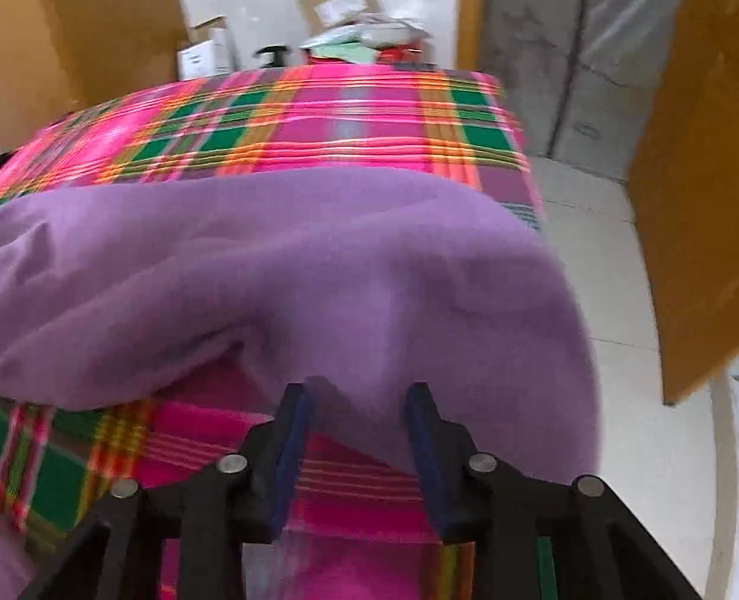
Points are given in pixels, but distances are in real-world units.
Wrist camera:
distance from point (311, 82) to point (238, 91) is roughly 0.082 m
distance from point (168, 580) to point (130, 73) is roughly 1.269 m
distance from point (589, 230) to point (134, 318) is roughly 1.416 m
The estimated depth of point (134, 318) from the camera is 0.118 m.
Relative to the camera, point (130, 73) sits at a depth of 0.798 m.
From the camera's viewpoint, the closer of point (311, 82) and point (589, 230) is point (311, 82).
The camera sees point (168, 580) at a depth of 0.088 m.
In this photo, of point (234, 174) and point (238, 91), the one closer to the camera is point (234, 174).
